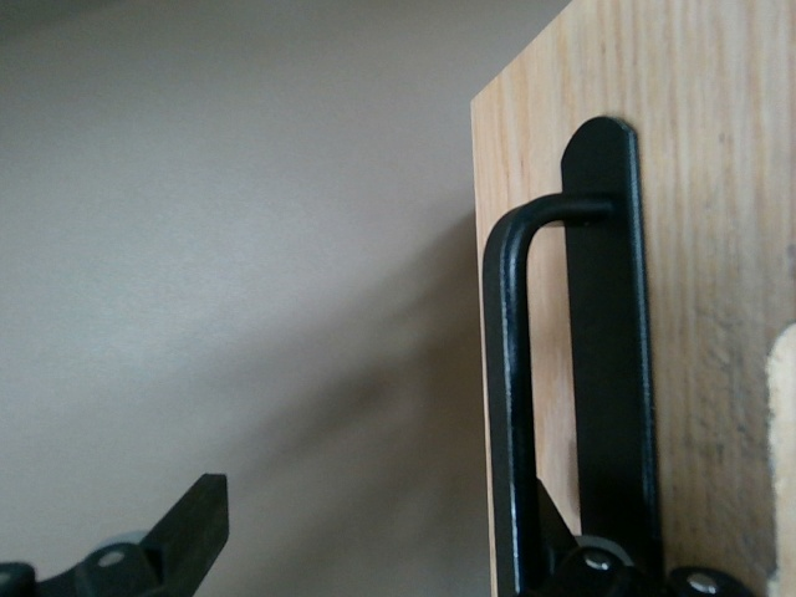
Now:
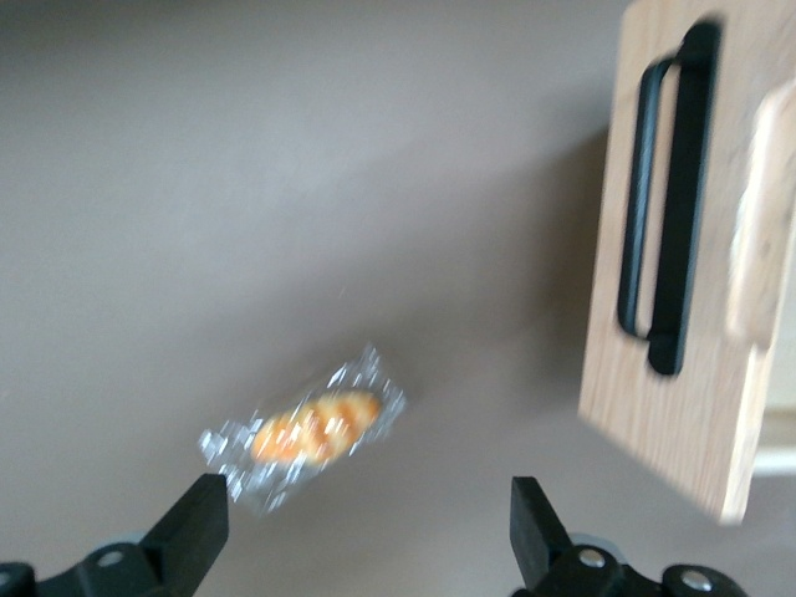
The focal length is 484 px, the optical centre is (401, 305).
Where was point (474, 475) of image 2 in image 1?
out of view
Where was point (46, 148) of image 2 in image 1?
out of view
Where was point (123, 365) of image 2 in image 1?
out of view
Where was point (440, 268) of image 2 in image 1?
hidden
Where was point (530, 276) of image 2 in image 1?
[354, 474]
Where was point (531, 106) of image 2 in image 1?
[316, 236]
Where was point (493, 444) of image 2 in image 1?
out of view
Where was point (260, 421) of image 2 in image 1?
out of view
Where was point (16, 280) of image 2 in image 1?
out of view
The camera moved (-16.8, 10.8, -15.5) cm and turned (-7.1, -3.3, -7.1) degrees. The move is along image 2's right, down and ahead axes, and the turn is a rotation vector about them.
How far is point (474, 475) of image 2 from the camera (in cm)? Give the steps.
Same point in image 1: out of view, so can't triangulate
Estimated depth ≈ 54.5 cm
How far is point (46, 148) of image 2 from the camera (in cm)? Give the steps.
Same point in image 1: out of view, so can't triangulate
Estimated depth ≈ 42.3 cm
